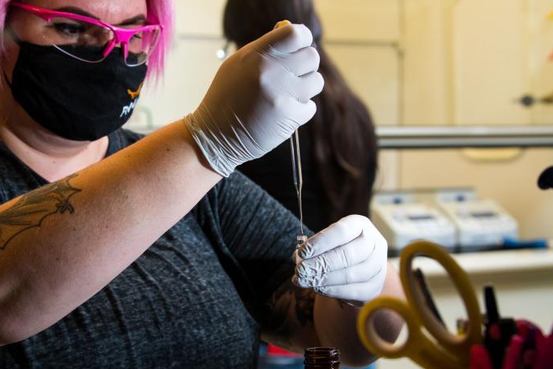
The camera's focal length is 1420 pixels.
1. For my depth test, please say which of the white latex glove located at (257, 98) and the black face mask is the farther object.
The black face mask.
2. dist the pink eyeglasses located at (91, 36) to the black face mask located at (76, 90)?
4.6 centimetres.
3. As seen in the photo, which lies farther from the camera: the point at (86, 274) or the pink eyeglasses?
The pink eyeglasses.
